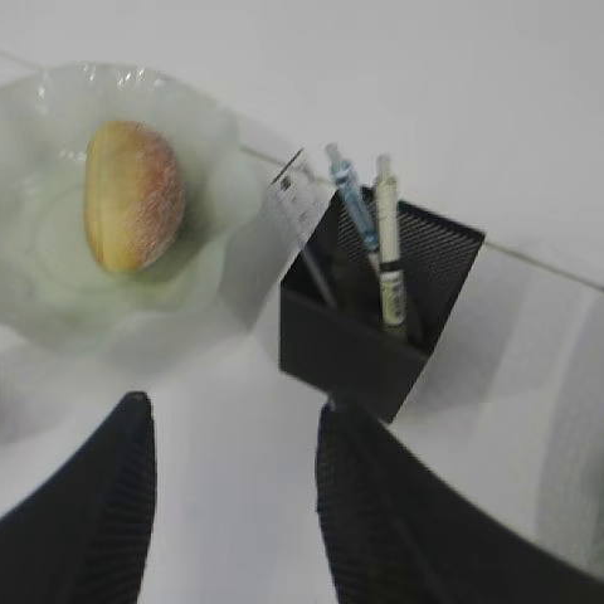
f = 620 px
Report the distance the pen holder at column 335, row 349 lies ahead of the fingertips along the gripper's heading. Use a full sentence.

Along the tool axis, the pen holder sits beyond the tool tip by 15.6 centimetres.

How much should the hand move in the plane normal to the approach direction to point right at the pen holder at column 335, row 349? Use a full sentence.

Aligning the claw with the pen holder at column 335, row 349 in the end effector's frame takes 5.2 centimetres to the right and 8.2 centimetres down.

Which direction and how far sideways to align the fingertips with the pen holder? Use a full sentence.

The horizontal offset in the image from the tool tip to the pen holder is 5.2 centimetres to the right.

